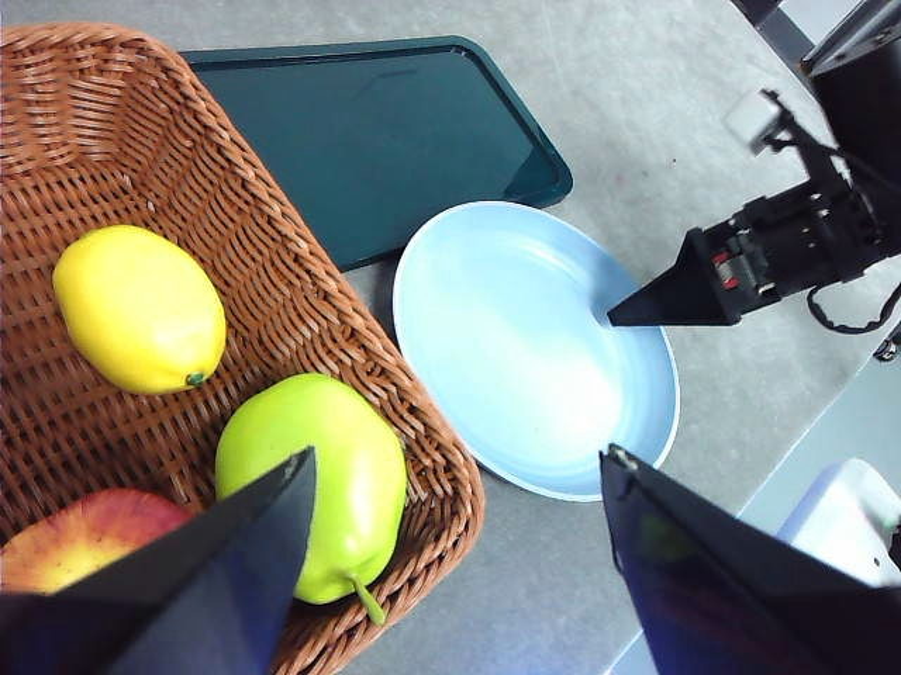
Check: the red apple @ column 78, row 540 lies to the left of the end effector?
Yep
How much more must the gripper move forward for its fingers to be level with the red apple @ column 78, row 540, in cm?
Around 4 cm forward.
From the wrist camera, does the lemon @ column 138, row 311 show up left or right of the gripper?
Left, judging by the image.
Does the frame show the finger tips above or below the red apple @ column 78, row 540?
The finger tips appear above the red apple @ column 78, row 540 in the frame.
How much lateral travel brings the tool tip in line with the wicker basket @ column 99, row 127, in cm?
Something like 18 cm left.
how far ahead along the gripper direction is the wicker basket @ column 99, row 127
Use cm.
Close to 22 cm.
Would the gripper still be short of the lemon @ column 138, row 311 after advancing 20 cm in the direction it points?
Nope
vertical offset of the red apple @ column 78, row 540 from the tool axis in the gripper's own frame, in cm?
Go 5 cm down.
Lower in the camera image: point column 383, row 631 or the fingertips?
Point column 383, row 631 is lower in the camera image.
